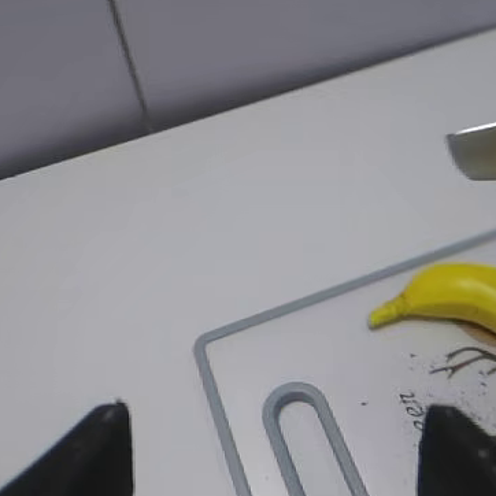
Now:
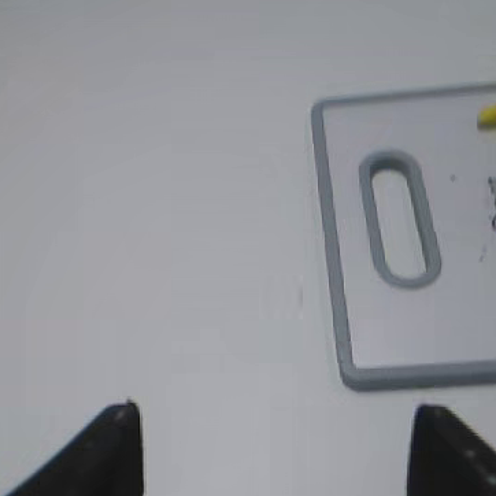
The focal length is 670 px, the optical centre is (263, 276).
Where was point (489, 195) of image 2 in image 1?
[407, 416]
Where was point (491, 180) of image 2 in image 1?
[403, 398]
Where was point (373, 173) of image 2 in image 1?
[278, 412]
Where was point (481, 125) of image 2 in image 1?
[373, 327]
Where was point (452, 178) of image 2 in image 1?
[362, 402]
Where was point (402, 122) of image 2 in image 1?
[292, 340]
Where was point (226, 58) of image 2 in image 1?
[86, 295]
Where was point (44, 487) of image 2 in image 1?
on the gripper
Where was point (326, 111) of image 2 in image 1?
[209, 345]
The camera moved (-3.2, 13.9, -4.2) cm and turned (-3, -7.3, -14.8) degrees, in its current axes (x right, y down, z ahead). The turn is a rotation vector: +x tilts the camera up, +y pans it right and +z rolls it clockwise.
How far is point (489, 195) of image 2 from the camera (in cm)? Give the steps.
Same point in image 1: (407, 416)
Lens distortion: small
With the camera's turn undone = (407, 416) rotated by (3, 7.3, 14.8) degrees = (459, 428)
Shift in y = 428 − 195 = 233 px
Pixels from centre = 428 − 276 = 152 px
Depth = (focal length × move down − pixels from centre × move ahead) / shift = (670 × 13.9 − 152 × (-4.2)) / 233 = (9313 − (-638.4)) / 233 = 9951.4 / 233 = 42.7 cm
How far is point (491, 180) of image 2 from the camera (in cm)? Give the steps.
Same point in image 1: (403, 398)
Lens distortion: small
With the camera's turn undone = (403, 398) rotated by (3, 7.3, 14.8) degrees = (460, 409)
Shift in y = 409 − 180 = 229 px
Pixels from centre = 409 − 276 = 133 px
Depth = (focal length × move down − pixels from centre × move ahead) / shift = (670 × 13.9 − 133 × (-4.2)) / 229 = (9313 − (-558.6)) / 229 = 9871.6 / 229 = 43.1 cm
